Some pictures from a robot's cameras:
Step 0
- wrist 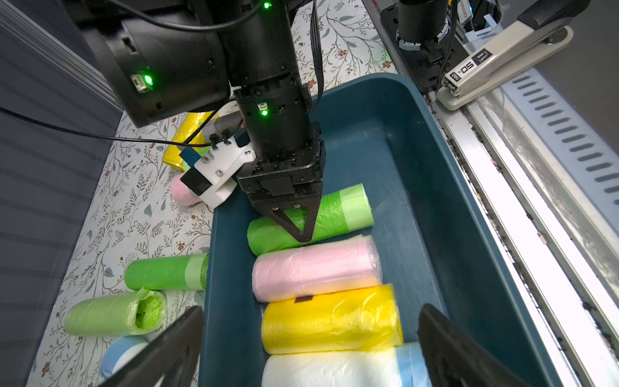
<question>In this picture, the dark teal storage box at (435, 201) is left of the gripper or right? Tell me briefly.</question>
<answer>My answer: right.</answer>
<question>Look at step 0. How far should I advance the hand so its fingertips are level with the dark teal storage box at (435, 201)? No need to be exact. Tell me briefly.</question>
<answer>I'd say 124 millimetres.</answer>
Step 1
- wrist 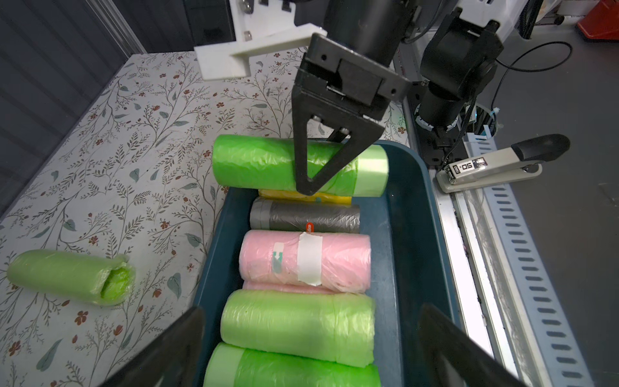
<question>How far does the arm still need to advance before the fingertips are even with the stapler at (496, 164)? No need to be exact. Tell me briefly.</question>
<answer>About 214 millimetres.</answer>
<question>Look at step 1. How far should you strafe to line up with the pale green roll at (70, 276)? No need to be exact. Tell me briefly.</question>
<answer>Roughly 293 millimetres left for the pale green roll at (70, 276).</answer>
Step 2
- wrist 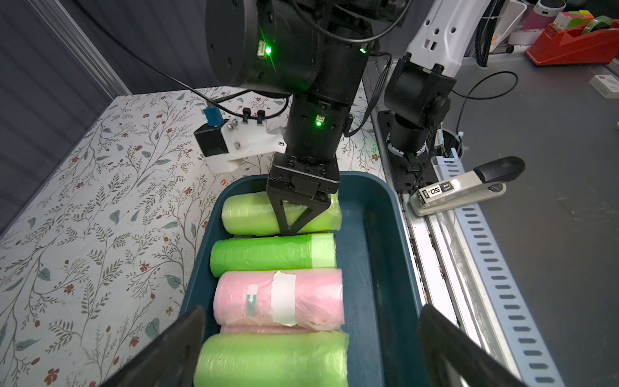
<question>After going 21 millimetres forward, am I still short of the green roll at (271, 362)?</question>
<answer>yes</answer>
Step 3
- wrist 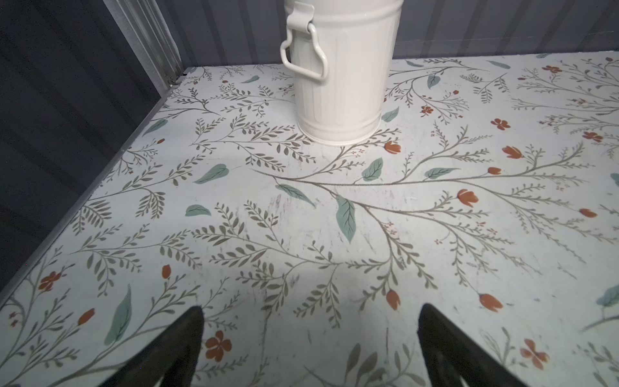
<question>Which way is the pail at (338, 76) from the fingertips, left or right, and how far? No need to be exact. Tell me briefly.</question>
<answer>Estimate: 22 millimetres right.</answer>
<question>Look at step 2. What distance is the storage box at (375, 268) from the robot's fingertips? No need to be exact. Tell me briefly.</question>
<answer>229 millimetres in a straight line.</answer>
